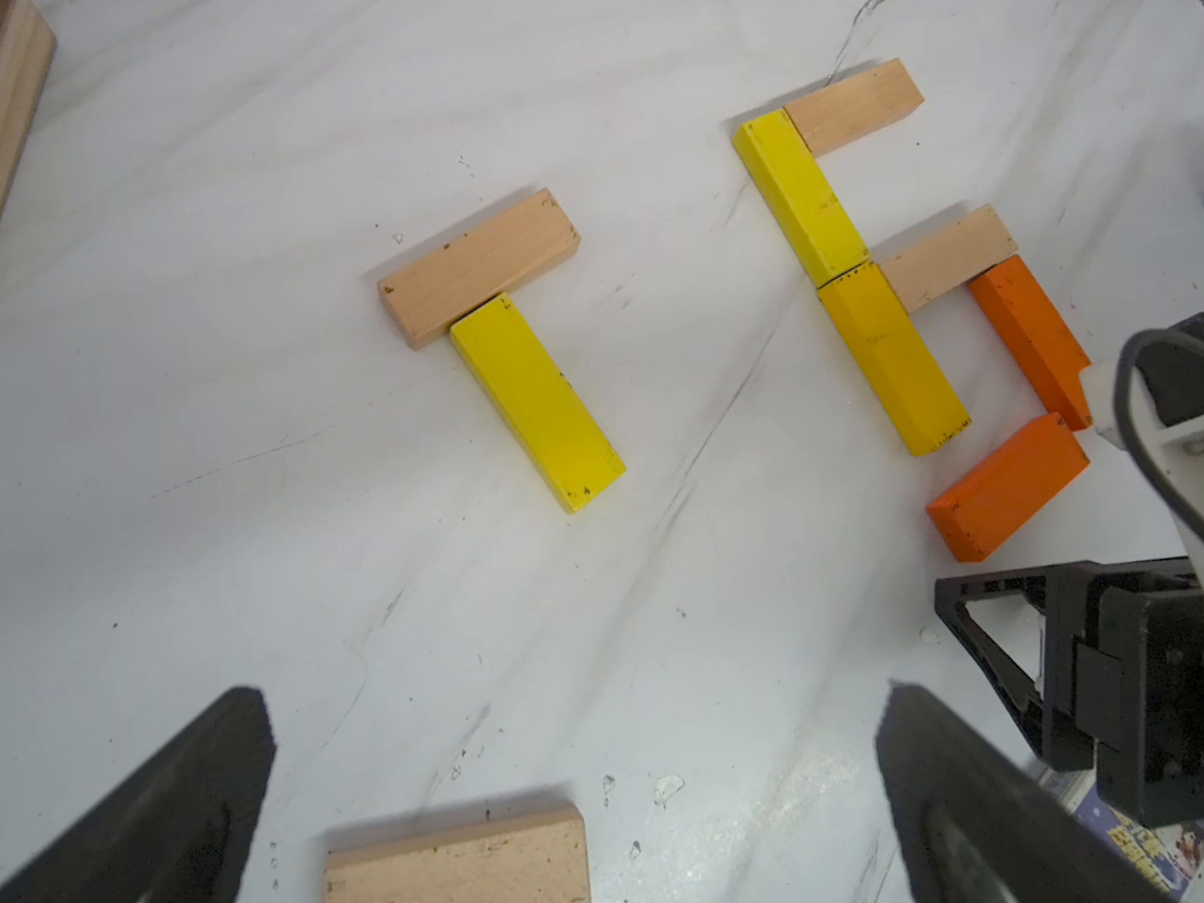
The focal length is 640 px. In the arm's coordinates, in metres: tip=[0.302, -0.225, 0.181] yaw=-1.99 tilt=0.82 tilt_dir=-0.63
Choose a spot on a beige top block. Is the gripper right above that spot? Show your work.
Beige top block: at (855, 104)
Spot straight below the gripper: (486, 644)
Gap right in the image ≈ 0.189 m
Gap up in the image ≈ 0.257 m
Image right, in the arm's axes = (cos(yaw), sin(yaw)) = (cos(-1.99), sin(-1.99)) = (-0.407, -0.913)
Image up, in the arm's axes = (-sin(yaw), cos(yaw)) = (0.913, -0.407)
Move = gap right × image right + gap up × image up = 0.189 × (-0.407, -0.913) + 0.257 × (0.913, -0.407) = (0.158, -0.277) m
New position = tip + move = (0.302, -0.225) + (0.158, -0.277) = (0.460, -0.502) m
Distance to move = √(0.158² + (-0.277)²) = 0.319 m
Lined up (within 0.02 m)? 0.319 ≥ 0.02, so no
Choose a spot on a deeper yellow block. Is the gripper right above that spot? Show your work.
Deeper yellow block: at (899, 371)
Spot straight below the gripper: (486, 644)
Gap right in the image ≈ 0.194 m
Gap up in the image ≈ 0.114 m
Image right, in the arm's axes = (cos(yaw), sin(yaw)) = (cos(-1.99), sin(-1.99)) = (-0.407, -0.913)
Image up, in the arm's axes = (-sin(yaw), cos(yaw)) = (0.913, -0.407)
Move = gap right × image right + gap up × image up = 0.194 × (-0.407, -0.913) + 0.114 × (0.913, -0.407) = (0.025, -0.224) m
New position = tip + move = (0.302, -0.225) + (0.025, -0.224) = (0.327, -0.449) m
Distance to move = √(0.025² + (-0.224)²) = 0.225 m
Lined up (within 0.02 m)? 0.225 ≥ 0.02, so no
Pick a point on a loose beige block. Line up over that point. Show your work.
Loose beige block: at (456, 879)
Spot straight below the gripper: (486, 644)
Gap right in the image ≈ -0.008 m
Gap up in the image ≈ -0.069 m
Image right, in the arm's axes = (cos(yaw), sin(yaw)) = (cos(-1.99), sin(-1.99)) = (-0.407, -0.913)
Image up, in the arm's axes = (-sin(yaw), cos(yaw)) = (0.913, -0.407)
Move = gap right × image right + gap up × image up = -0.008 × (-0.407, -0.913) + (-0.069) × (0.913, -0.407) = (-0.060, 0.035) m
New position = tip + move = (0.302, -0.225) + (-0.060, 0.035) = (0.242, -0.190) m
Distance to move = √((-0.060)² + 0.035²) = 0.069 m
Lined up to begin with (within 0.02 m)? 0.069 ≥ 0.02, so no
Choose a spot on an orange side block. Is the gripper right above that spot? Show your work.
Orange side block: at (1027, 336)
Spot straight below the gripper: (486, 644)
Gap right in the image ≈ 0.273 m
Gap up in the image ≈ 0.136 m
Image right, in the arm's axes = (cos(yaw), sin(yaw)) = (cos(-1.99), sin(-1.99)) = (-0.407, -0.913)
Image up, in the arm's axes = (-sin(yaw), cos(yaw)) = (0.913, -0.407)
Move = gap right × image right + gap up × image up = 0.273 × (-0.407, -0.913) + 0.136 × (0.913, -0.407) = (0.013, -0.305) m
New position = tip + move = (0.302, -0.225) + (0.013, -0.305) = (0.315, -0.530) m
Distance to move = √(0.013² + (-0.305)²) = 0.305 m
Lined up (within 0.02 m)? 0.305 ≥ 0.02, so no
